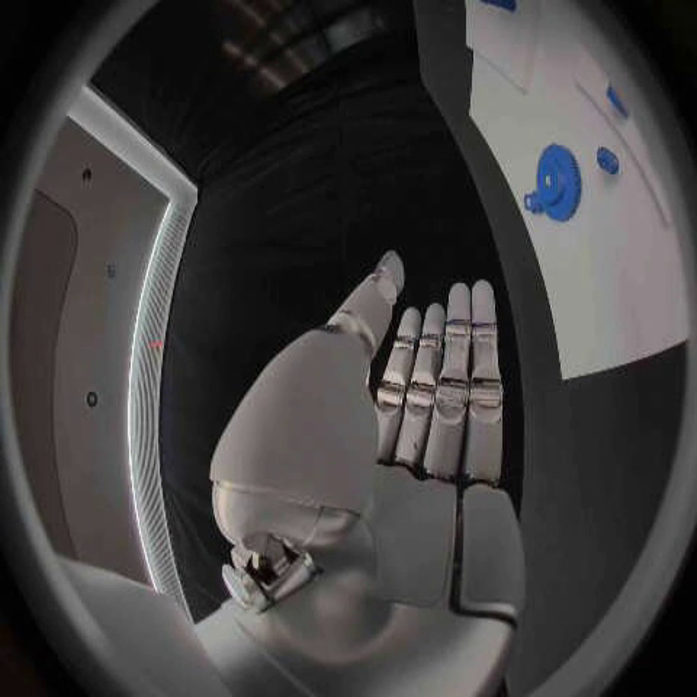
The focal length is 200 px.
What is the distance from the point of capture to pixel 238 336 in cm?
87.3

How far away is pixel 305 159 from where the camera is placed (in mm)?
885

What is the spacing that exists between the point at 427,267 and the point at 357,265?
0.861 feet

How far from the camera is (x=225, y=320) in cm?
91.5

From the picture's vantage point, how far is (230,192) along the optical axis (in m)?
1.065

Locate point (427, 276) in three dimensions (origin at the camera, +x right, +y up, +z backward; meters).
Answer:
(0.270, 0.210, -0.656)

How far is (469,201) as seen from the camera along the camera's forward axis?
0.626 m

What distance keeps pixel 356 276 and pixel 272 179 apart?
785mm

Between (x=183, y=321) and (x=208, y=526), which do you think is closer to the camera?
(x=208, y=526)

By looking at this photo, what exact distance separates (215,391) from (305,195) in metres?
0.919

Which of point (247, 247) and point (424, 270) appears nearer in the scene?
point (424, 270)

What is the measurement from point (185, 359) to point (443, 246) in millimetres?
1468

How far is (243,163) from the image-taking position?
3.483 feet

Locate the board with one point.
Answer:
(597, 276)

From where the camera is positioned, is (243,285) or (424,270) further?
(243,285)

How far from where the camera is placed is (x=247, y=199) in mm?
988

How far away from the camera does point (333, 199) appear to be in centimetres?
80.3

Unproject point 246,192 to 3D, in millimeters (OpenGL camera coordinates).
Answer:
(-672, 806, -1004)
